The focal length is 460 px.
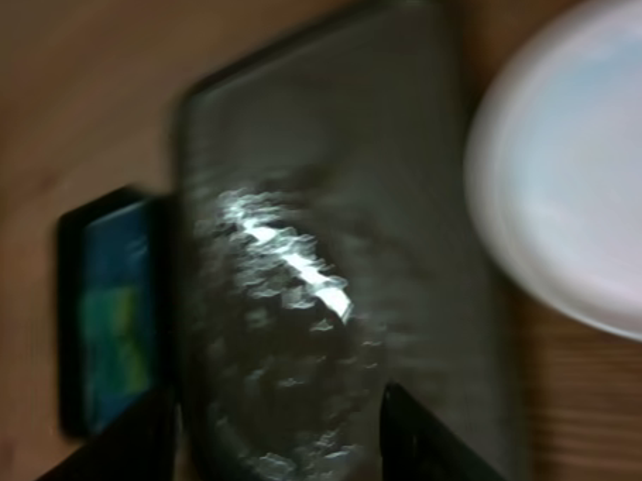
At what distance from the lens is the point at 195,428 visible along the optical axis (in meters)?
0.435

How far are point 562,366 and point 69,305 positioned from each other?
0.538 metres

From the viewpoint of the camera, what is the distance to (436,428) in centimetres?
7.5

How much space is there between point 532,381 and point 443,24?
9.98 inches

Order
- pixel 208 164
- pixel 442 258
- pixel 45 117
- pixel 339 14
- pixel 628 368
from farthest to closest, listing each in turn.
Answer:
pixel 45 117, pixel 208 164, pixel 339 14, pixel 442 258, pixel 628 368

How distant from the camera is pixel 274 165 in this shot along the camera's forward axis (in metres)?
0.412

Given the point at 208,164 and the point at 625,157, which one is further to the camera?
the point at 208,164

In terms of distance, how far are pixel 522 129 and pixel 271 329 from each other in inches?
9.69

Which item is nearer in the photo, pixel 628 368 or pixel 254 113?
pixel 628 368

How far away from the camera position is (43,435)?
575 millimetres

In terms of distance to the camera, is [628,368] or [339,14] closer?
[628,368]

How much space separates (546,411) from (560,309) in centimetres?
6.3

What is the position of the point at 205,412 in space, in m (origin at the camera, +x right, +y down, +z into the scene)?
(-0.111, 0.165, 0.430)

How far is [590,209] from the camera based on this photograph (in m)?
0.285

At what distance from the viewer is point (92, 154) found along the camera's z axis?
22.38 inches

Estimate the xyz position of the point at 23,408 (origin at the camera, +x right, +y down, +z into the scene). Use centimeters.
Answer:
(-42.0, 23.7, 60.6)

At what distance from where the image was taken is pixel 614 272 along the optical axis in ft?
0.911

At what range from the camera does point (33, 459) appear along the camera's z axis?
1.913ft

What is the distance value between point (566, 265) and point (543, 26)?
0.156 m

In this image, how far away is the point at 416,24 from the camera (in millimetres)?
353

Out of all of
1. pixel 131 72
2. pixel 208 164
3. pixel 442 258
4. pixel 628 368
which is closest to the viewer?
pixel 628 368

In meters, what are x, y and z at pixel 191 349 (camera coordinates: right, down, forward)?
(-0.130, 0.108, 0.447)

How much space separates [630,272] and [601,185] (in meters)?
0.052
